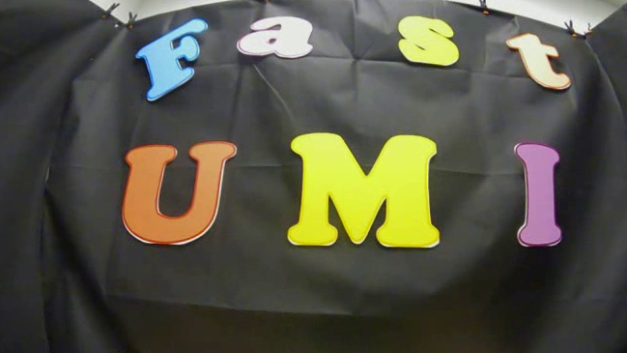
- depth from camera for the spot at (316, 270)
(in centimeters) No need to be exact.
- 65 cm
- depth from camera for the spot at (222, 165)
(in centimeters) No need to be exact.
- 73 cm
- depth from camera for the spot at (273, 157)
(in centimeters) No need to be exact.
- 74 cm
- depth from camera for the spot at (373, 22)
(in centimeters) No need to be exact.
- 88 cm
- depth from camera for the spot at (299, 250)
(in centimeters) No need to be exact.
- 67 cm
